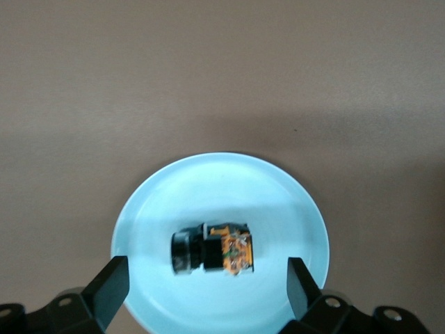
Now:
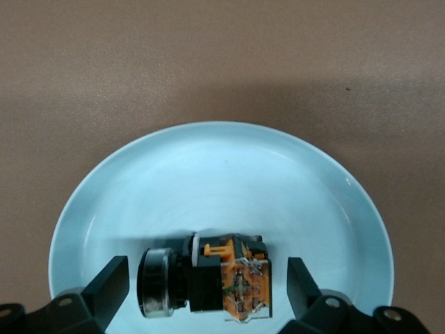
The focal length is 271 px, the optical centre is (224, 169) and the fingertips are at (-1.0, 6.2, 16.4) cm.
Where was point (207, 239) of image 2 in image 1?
[212, 226]
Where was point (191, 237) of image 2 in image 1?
[202, 224]
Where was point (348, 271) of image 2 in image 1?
[302, 244]
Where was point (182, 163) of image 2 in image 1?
[195, 178]
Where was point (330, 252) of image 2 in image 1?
[291, 232]
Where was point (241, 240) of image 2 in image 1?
[234, 225]
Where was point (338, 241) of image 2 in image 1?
[296, 225]
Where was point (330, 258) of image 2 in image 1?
[291, 236]
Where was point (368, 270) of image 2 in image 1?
[315, 245]
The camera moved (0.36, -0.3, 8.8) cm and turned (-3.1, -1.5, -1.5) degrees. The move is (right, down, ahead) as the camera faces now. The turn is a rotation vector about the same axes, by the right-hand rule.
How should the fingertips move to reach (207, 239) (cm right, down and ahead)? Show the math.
Same point in image 1: (212, 226)
Lens distortion: small
Corrected for the turn = (212, 226) rotated by (3.1, 1.5, 1.5) degrees = (218, 211)
Parallax in y = 211 - 239 = -28 px
Pixels from centre = 211 - 169 = 42 px
Depth = (focal length * move down - pixels from centre * move ahead) / parallax = (271 * (-0.3) - 42 * 8.8) / (-28) = (-81.3 - 369.6) / (-28) = -450.9 / (-28) = 16.1 cm
Right of the camera = (x - centre x) * depth / focal length = (207 - 224) * 16.1 / 271 = -1.0 cm
Down from the camera = (y - centre y) * depth / focal length = (239 - 169) * 16.1 / 271 = 4.2 cm
From the fingertips = (right, down, depth) - fingertips = (-1.0, 4.2, 16.1) - (-1.0, 6.2, 16.4) = (0.0, -2.0, -0.3) cm
Between the fingers? no
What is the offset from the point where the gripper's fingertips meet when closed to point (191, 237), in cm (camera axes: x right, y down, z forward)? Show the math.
Same point in image 1: (202, 224)
Lens distortion: small
Corrected for the turn = (202, 224) rotated by (3.1, 1.5, 1.5) degrees = (208, 208)
Parallax in y = 208 - 237 = -29 px
Pixels from centre = 208 - 169 = 39 px
Depth = (focal length * move down - pixels from centre * move ahead) / parallax = (271 * (-0.3) - 39 * 8.8) / (-29) = (-81.3 - 343.2) / (-29) = -424.5 / (-29) = 14.6 cm
Right of the camera = (x - centre x) * depth / focal length = (191 - 224) * 14.6 / 271 = -1.8 cm
Down from the camera = (y - centre y) * depth / focal length = (237 - 169) * 14.6 / 271 = 3.7 cm
From the fingertips = (right, down, depth) - fingertips = (-1.8, 3.7, 14.6) - (-1.0, 6.2, 16.4) = (-0.8, -2.5, -1.8) cm
Between the fingers? no
